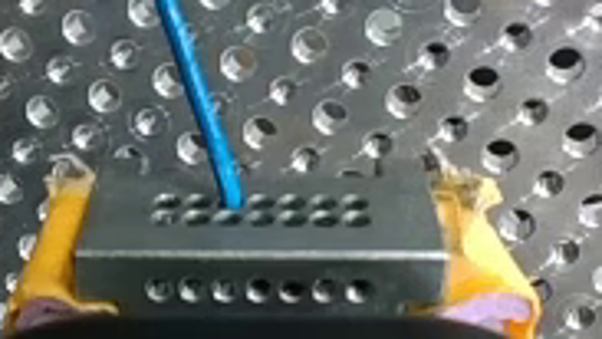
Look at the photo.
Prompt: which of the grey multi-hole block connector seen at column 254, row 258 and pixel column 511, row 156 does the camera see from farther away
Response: pixel column 511, row 156

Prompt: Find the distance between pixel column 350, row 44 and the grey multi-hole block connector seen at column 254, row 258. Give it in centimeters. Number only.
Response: 15.0

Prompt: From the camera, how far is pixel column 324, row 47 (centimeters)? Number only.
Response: 25.5

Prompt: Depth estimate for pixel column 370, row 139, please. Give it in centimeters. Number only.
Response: 26.4

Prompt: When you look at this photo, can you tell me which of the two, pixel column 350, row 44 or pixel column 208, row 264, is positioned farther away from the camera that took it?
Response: pixel column 350, row 44

